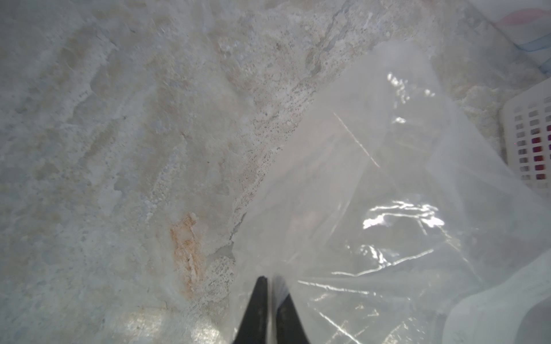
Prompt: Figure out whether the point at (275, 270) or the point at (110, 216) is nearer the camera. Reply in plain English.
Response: Should be the point at (110, 216).

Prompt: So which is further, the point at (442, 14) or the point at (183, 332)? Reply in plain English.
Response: The point at (442, 14).

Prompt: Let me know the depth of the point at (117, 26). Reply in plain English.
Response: Its depth is about 5.4 in.

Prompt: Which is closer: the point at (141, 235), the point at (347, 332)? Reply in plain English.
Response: That would be the point at (141, 235).

